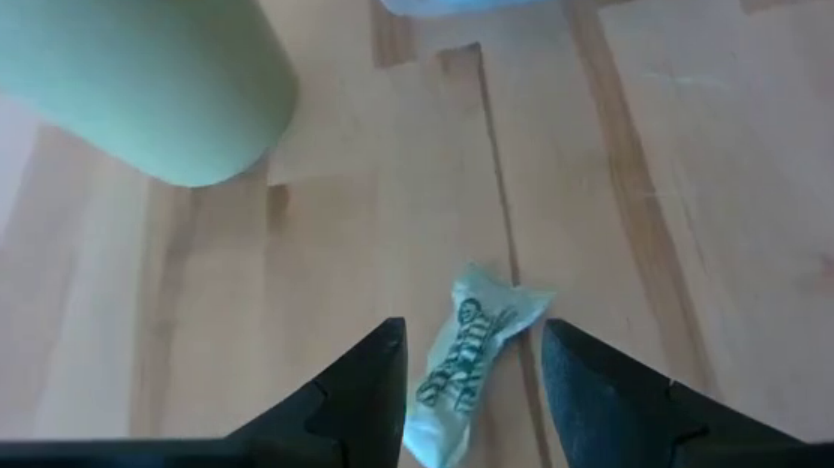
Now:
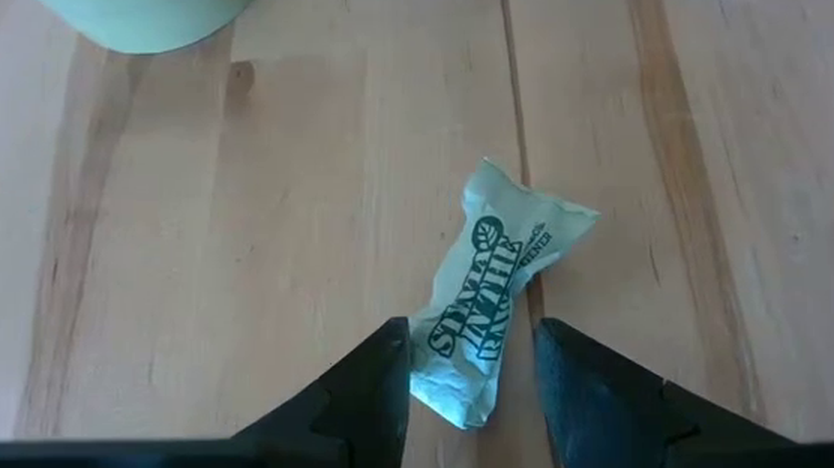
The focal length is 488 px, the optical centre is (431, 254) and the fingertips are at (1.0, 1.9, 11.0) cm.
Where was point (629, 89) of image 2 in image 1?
[598, 171]
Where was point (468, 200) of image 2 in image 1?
[456, 289]
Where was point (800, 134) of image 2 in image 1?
[755, 199]
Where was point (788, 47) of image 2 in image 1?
[738, 120]
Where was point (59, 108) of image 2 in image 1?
[140, 238]
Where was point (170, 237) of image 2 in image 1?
[231, 339]
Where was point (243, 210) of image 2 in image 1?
[287, 311]
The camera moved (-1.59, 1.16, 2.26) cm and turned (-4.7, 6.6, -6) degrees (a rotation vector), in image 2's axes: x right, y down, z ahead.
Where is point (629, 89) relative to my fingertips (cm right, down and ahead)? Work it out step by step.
In image 1: (598, 171)
Lens distortion: small
With the camera's turn undone = (598, 171) rotated by (4.7, -6.6, 6) degrees = (549, 147)
Parallax in x = 549 - 629 = -80 px
Pixels from centre = 549 - 431 = 118 px
Depth = (focal length * move right - pixels from centre * move ahead) / parallax = (488 * (-1.59) - 118 * 2.26) / (-80) = (-775.92 - 266.68) / (-80) = -1042.6 / (-80) = 13.0 cm
Right of the camera = (x - centre x) * depth / focal length = (629 - 431) * 13.0 / 488 = 5.3 cm
Down from the camera = (y - centre y) * depth / focal length = (89 - 254) * 13.0 / 488 = -4.4 cm
From the fingertips = (right, down, depth) - fingertips = (5.3, -4.4, 13.0) - (1.0, 1.9, 11.0) = (4.3, -6.3, 2.0) cm
Would closing now pinch that exact spot? no
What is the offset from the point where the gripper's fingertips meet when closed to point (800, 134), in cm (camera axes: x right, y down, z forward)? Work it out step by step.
In image 1: (755, 199)
Lens distortion: small
With the camera's turn undone = (755, 199) rotated by (4.7, -6.6, 6) degrees = (688, 193)
Parallax in x = 688 - 800 = -112 px
Pixels from centre = 688 - 431 = 257 px
Depth = (focal length * move right - pixels from centre * move ahead) / parallax = (488 * (-1.59) - 257 * 2.26) / (-112) = (-775.92 - 580.82) / (-112) = -1356.74 / (-112) = 12.1 cm
Right of the camera ≈ 9.3 cm
Down from the camera ≈ -3.0 cm
From the fingertips = (right, down, depth) - fingertips = (9.3, -3.0, 12.1) - (1.0, 1.9, 11.0) = (8.3, -4.9, 1.1) cm
Would closing now pinch that exact spot? no
